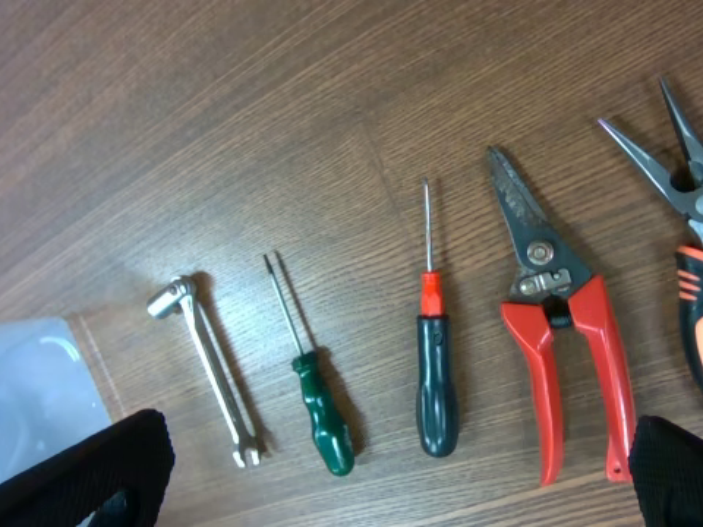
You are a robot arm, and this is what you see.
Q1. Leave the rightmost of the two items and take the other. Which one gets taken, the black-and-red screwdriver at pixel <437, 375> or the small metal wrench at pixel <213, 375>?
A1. the small metal wrench

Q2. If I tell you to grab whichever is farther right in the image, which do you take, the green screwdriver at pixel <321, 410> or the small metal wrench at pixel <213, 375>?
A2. the green screwdriver

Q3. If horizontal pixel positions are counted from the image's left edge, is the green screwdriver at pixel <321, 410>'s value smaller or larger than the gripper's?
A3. smaller

